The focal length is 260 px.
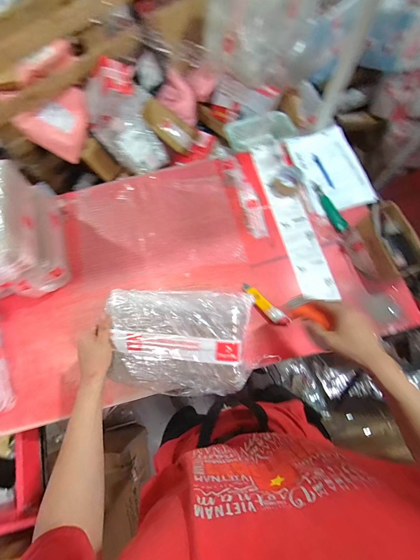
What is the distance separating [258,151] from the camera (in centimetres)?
93.3

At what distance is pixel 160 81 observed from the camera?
1.327 meters

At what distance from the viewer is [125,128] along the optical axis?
48.94 inches

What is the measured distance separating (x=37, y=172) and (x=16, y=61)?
51.1 centimetres

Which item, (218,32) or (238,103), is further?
(238,103)

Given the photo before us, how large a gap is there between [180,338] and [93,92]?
1.318 m

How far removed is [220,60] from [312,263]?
954 mm

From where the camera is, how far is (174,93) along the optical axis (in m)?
1.319

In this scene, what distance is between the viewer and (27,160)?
1418 millimetres

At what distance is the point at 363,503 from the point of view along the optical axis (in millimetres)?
225

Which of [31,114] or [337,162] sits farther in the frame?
[31,114]

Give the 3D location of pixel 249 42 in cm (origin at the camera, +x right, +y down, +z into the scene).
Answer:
(15.4, -91.7, 102.2)

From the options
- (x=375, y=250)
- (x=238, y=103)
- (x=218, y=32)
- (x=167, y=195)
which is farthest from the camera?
(x=238, y=103)

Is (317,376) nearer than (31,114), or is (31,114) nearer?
(31,114)

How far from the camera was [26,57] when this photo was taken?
112.3 centimetres

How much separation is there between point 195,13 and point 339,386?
1943 mm

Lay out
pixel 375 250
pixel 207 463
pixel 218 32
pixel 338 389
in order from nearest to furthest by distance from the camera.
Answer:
1. pixel 207 463
2. pixel 375 250
3. pixel 218 32
4. pixel 338 389

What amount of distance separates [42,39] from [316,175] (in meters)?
1.270

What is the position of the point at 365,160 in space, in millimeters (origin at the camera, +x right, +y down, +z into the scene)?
(1072, -826, 1827)

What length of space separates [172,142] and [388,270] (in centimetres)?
105.2

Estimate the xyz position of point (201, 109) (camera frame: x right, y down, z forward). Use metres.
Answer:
(-0.043, -0.832, 1.291)

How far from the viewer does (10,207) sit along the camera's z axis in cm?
61.8

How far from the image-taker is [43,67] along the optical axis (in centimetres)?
117.5
